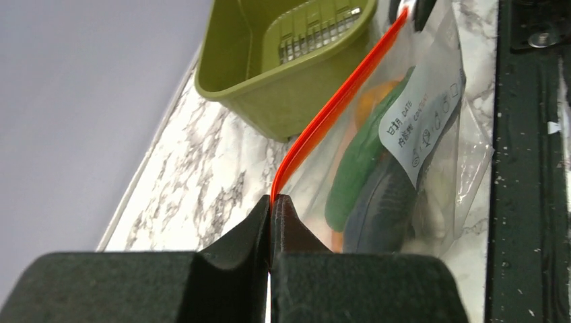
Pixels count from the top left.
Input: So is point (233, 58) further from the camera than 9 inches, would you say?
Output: Yep
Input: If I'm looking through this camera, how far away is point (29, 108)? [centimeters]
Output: 56.3 centimeters
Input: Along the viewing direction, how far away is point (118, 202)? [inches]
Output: 28.0 inches
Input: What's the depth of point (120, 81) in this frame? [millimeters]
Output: 705 millimeters
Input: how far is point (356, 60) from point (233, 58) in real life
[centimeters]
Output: 27.7 centimeters
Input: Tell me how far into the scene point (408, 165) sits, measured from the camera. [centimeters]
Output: 19.8 centimeters
